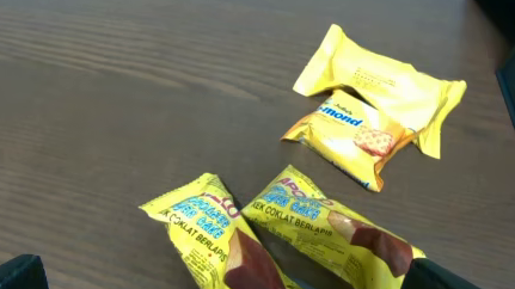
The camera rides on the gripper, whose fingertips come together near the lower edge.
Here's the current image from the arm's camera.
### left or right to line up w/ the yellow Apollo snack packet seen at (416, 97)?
right

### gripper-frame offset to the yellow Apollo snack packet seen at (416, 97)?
14.1 centimetres to the right, 2.3 centimetres down, 19.4 centimetres forward

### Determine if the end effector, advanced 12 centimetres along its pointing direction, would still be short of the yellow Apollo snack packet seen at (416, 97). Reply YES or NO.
YES

